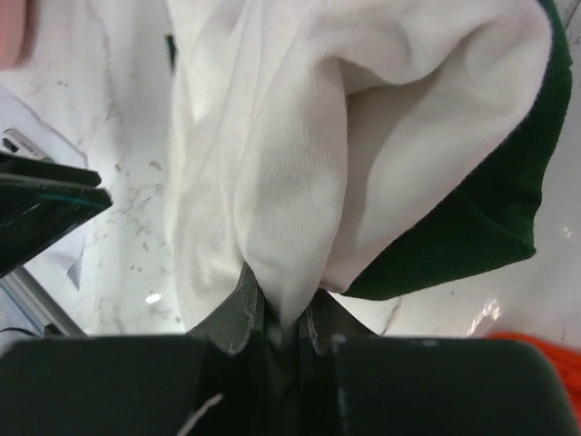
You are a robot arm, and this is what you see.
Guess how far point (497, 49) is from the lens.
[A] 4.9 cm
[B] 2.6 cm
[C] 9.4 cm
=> C
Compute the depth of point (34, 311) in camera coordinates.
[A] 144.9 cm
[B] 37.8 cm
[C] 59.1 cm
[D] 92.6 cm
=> C
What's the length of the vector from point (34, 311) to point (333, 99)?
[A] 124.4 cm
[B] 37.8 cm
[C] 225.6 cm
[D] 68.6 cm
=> D
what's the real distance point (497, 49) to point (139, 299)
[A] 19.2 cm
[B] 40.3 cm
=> B
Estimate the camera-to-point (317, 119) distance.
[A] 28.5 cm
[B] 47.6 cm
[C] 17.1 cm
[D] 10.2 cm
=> D
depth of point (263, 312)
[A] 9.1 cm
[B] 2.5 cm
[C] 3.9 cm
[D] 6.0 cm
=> A
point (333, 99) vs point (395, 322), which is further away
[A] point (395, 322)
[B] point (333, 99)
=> A
